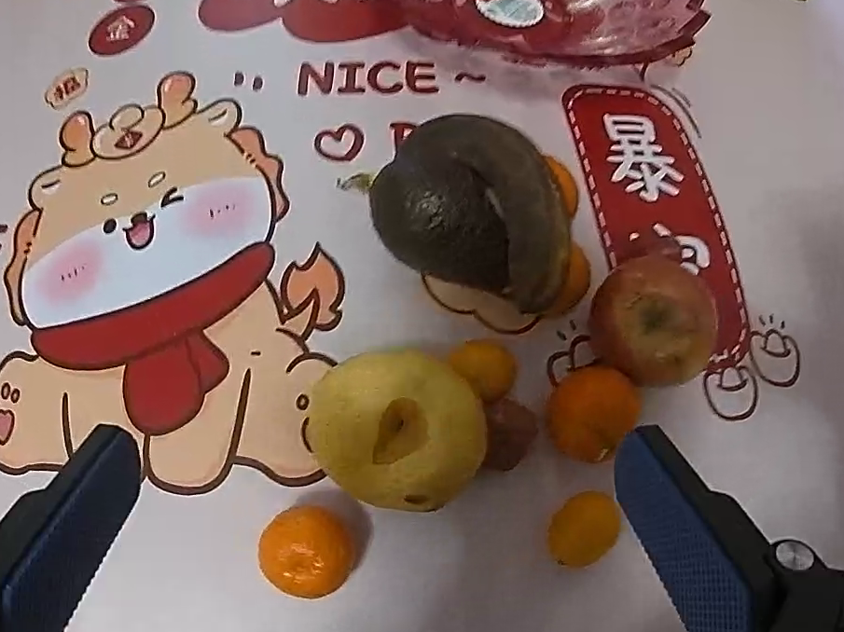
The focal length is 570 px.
(1) Assuming x increases rightward, does the red apple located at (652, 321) have a smaller x-coordinate than the image's centre pixel?
[A] yes
[B] no
Solution: [B]
(2) Where would the cloth located at (165, 350) land, bottom or top, once the image is given a quarter-turn counterclockwise?
[A] top
[B] bottom
Solution: [B]
(3) Would a leftward swipe starting at the red apple, as seen by the camera, head toward the dark avocado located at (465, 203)?
[A] yes
[B] no
Solution: [A]
(4) If the gripper ignored the item closer to the image's top edge, which of the red apple or the dark avocado would it pick?
[A] the dark avocado
[B] the red apple
Solution: [B]
(5) Sorting by position in the frame with the lowest in the image listed first, which of the red apple or the dark avocado comes first?
[A] the dark avocado
[B] the red apple
Solution: [B]
